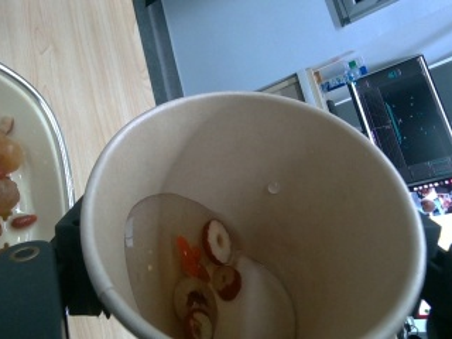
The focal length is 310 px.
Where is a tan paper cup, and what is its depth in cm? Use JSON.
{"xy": [249, 154], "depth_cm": 11.4}
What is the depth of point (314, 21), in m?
1.35
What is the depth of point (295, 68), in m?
1.39
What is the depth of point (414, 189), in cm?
148.8
